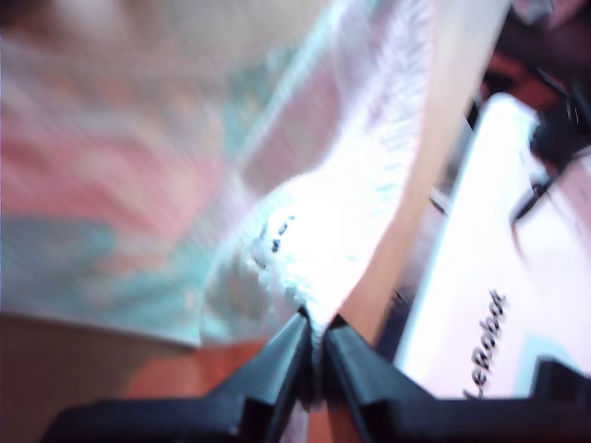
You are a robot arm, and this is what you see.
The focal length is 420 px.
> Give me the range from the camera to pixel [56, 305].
30.2 cm
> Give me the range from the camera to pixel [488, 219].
45.2 cm
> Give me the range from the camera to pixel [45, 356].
29.0 cm
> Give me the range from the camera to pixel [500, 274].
43.1 cm
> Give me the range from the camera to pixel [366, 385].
8.3 cm
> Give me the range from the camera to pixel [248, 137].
39.5 cm
